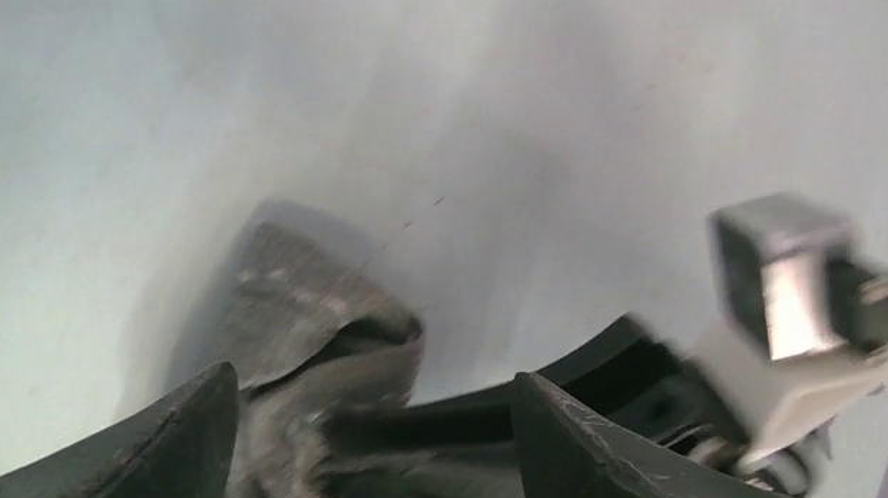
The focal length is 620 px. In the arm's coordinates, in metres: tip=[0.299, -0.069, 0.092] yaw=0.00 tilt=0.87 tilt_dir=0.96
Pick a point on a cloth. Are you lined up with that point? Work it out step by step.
Cloth: at (320, 339)
Spot straight below the gripper: (264, 335)
Gap right in the picture ≈ 0.017 m
Gap up in the picture ≈ -0.003 m
Picture right, in the arm's axes = (cos(yaw), sin(yaw)) = (cos(0.00), sin(0.00)) = (1.000, 0.000)
Picture up, in the arm's axes = (-sin(yaw), cos(yaw)) = (0.000, 1.000)
Move = gap right × picture right + gap up × picture up = 0.017 × (1.000, 0.000) + (-0.003) × (0.000, 1.000) = (0.017, -0.003) m
Target = tip + move = (0.299, -0.069) + (0.017, -0.003) = (0.316, -0.072) m
Distance to move = √(0.017² + (-0.003)²) = 0.017 m
Lined up (within 0.02 m)? 0.017 < 0.02, so yes
